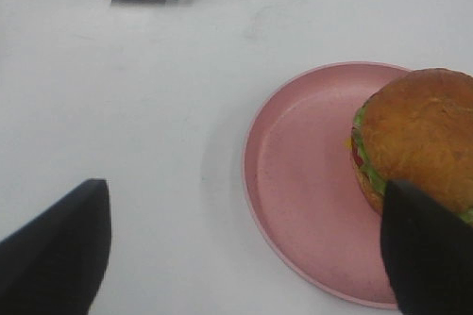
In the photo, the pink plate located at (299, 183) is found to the right of the gripper.
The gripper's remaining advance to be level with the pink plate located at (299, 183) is twenty-three centimetres.
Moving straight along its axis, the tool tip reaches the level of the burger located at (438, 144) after sixteen centimetres.
